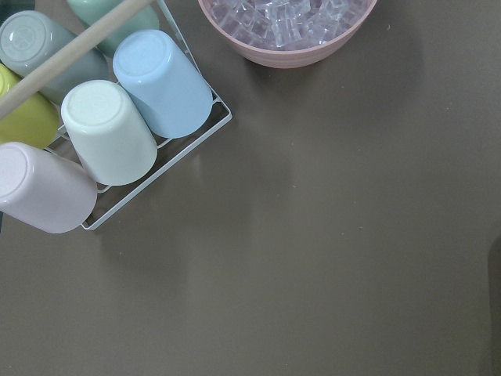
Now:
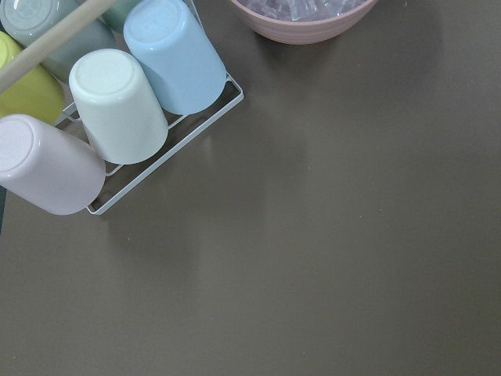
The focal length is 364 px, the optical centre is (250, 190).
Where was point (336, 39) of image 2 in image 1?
[321, 61]
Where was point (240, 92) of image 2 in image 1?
[228, 113]
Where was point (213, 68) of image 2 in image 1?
[199, 96]
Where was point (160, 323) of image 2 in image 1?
[150, 334]
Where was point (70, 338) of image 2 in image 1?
[64, 347]
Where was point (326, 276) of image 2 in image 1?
[308, 290]
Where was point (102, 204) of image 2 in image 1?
[96, 220]
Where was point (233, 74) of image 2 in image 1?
[222, 94]
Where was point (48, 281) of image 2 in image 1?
[44, 293]
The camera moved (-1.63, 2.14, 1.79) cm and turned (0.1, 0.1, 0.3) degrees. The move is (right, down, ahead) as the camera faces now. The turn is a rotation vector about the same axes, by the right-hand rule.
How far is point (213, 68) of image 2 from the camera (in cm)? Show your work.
In image 1: (199, 96)
Lens distortion: small
Corrected for the turn = (199, 96) rotated by (-0.1, -0.1, -0.3) degrees = (198, 97)
Disparity in y = 97 − 68 = 29 px
Pixels from centre = 97 − 190 = -93 px
Depth = (focal length × move down − pixels from centre × move ahead) / disparity = (364 × 2.14 − (-93) × 1.79) / 29 = (778.96 − (-166.47)) / 29 = 945.43 / 29 = 32.6 cm
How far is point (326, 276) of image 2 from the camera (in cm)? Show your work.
In image 1: (308, 290)
Lens distortion: small
Corrected for the turn = (308, 290) rotated by (-0.1, -0.1, -0.3) degrees = (308, 290)
Disparity in x = 308 − 326 = -18 px
Pixels from centre = 308 − 250 = 58 px
Depth = (focal length × move right − pixels from centre × move ahead) / disparity = (364 × (-1.63) − 58 × 1.79) / (-18) = (-593.32 − 103.82) / (-18) = -697.14 / (-18) = 38.7 cm
